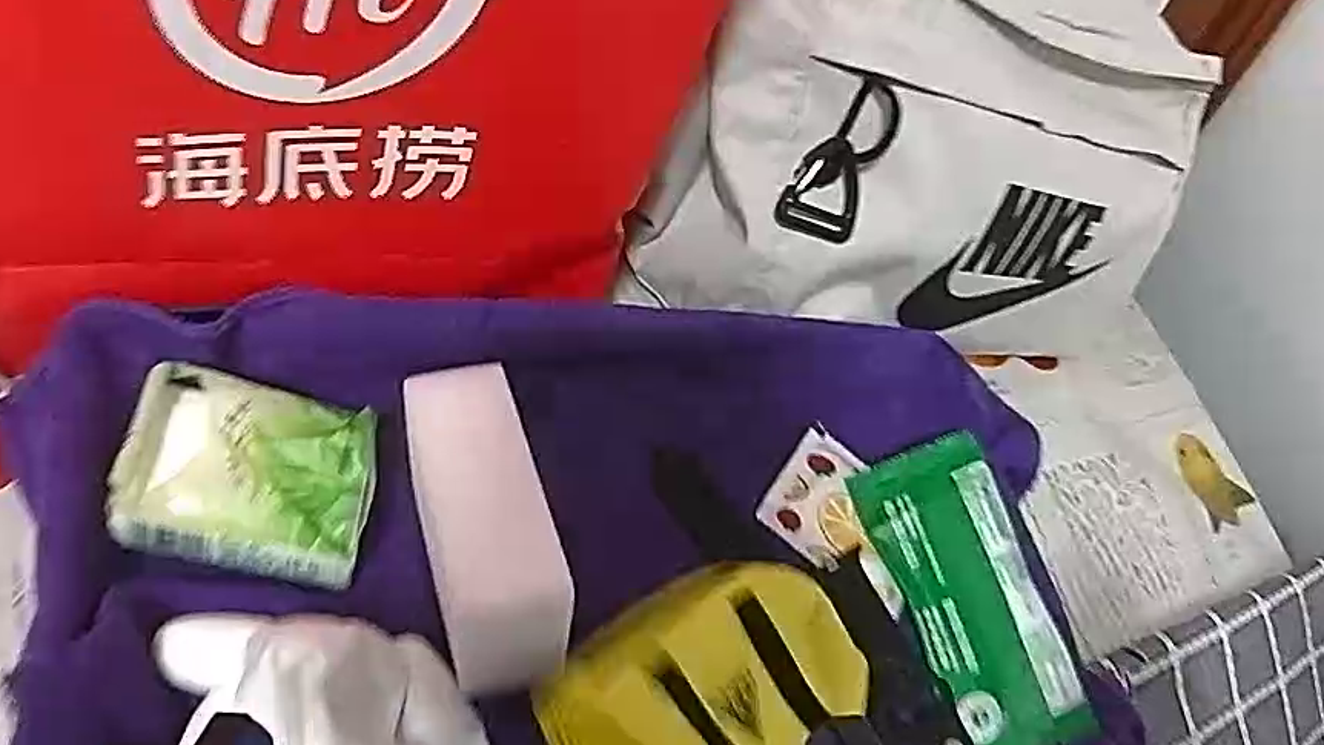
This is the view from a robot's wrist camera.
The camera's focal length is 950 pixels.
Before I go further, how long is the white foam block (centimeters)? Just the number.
9.1
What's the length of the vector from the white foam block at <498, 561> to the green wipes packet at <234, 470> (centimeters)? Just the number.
8.4
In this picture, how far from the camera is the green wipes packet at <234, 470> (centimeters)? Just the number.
26.1
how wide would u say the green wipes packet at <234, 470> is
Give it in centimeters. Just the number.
7.6
